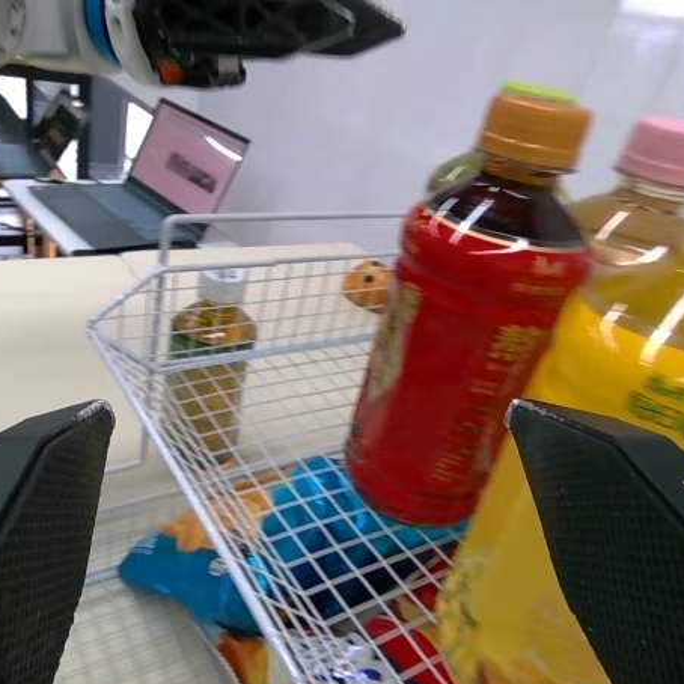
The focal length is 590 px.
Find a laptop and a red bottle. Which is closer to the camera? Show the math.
Laptop: pixel (187, 161), depth ~ 114.2 cm
Red bottle: pixel (493, 262), depth ~ 17.6 cm
Comparison: 17.6 < 114.2
Closer: red bottle
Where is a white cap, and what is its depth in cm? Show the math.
Position in the image: (222, 285)
Edges: (199, 287), (244, 287)
Span in pixels = 244 - 199 = 45 px
Physical span ~ 3.0 cm
Distance from the camera = focal length * physical span / span in pixels = 590 * 3.0 / 45 = 39.3 cm
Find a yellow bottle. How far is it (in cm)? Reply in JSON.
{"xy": [650, 353], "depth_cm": 12.9}
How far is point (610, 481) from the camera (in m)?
0.075
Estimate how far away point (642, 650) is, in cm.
6.9
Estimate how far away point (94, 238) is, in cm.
101.8
